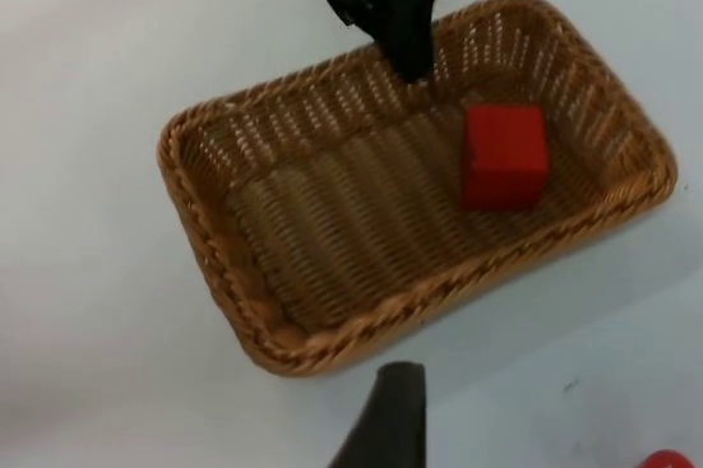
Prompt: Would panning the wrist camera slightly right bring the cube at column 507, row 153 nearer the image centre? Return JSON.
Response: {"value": "yes"}

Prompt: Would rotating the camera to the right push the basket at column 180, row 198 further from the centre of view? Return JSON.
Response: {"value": "yes"}

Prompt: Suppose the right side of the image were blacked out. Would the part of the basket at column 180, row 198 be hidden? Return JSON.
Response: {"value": "no"}

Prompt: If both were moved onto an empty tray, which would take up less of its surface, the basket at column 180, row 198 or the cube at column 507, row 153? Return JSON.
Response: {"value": "the cube"}

